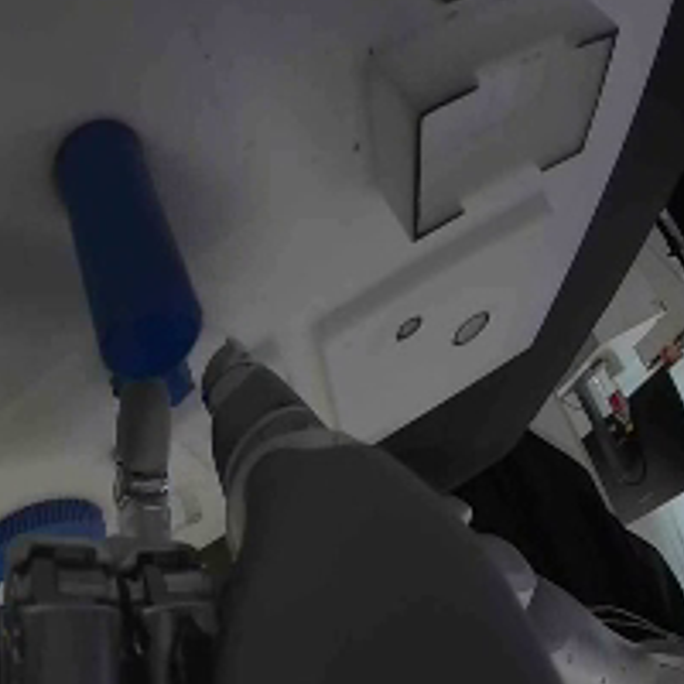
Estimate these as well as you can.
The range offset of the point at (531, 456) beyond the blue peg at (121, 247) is 1.736 m.
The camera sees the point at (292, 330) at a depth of 0.179 m.
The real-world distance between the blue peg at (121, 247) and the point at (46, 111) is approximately 0.027 m.
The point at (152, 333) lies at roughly 0.062 m from the camera.
